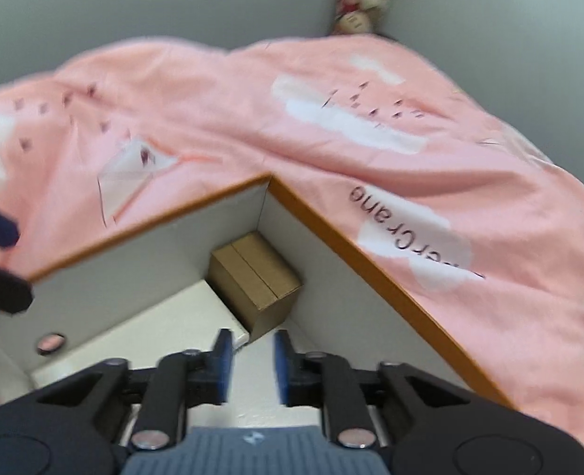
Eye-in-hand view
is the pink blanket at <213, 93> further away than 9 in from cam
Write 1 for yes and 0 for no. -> 1
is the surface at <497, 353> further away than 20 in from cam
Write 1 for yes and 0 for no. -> 0
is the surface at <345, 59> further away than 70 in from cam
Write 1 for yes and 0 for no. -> 0
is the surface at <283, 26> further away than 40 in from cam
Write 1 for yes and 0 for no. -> 1
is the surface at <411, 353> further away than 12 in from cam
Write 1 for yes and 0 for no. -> 0
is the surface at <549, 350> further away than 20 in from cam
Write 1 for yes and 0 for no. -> 0
